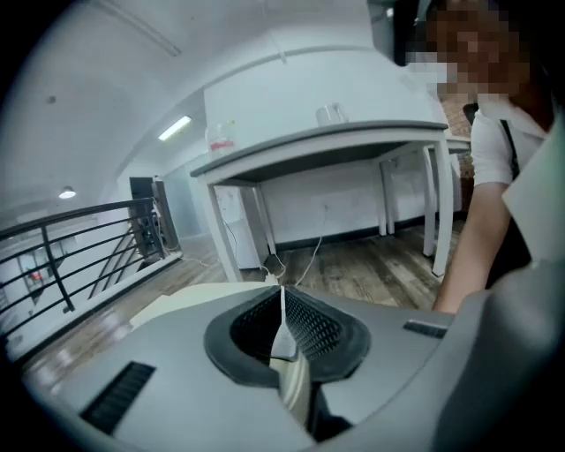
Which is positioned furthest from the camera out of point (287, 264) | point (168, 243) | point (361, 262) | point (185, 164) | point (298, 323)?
point (185, 164)

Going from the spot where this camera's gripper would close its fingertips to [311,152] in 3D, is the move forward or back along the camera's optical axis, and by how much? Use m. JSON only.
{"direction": "forward", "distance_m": 0.332}

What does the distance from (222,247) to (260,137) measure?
106.7cm

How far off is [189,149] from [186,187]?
1.133 metres

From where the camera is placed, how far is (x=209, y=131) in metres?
0.938

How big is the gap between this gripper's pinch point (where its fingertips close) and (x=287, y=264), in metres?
1.022

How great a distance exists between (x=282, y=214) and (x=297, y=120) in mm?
896

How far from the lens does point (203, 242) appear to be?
8.710ft

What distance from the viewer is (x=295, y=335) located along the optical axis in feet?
0.287

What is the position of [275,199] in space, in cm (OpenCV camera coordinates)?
(-6.1, -22.1, 126.6)

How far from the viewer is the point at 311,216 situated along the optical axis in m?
1.247

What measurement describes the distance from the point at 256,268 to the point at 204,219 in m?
3.233

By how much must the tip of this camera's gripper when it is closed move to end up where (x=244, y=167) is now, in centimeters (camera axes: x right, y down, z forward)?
(-15.2, -26.6, 37.7)

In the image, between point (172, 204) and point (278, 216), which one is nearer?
point (278, 216)

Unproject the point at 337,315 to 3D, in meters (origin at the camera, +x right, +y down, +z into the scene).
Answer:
(0.031, 0.052, 0.062)

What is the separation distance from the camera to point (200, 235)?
11.925 ft

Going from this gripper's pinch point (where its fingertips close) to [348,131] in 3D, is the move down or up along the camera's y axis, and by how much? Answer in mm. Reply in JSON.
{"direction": "up", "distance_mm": 383}

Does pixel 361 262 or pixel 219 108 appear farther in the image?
pixel 219 108

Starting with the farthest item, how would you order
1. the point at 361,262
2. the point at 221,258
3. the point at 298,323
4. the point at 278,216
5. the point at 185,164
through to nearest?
the point at 185,164, the point at 278,216, the point at 361,262, the point at 221,258, the point at 298,323

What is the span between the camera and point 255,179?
105.1 cm

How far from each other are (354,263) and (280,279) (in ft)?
1.767

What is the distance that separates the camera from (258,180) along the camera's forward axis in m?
1.135

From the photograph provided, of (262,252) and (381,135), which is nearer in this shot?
(381,135)

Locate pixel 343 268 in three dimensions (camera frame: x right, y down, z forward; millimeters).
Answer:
(420, 319, 838)

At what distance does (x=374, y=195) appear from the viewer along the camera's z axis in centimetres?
110.0

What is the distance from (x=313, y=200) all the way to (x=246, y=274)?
88.0 centimetres

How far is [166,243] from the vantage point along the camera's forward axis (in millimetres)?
1694
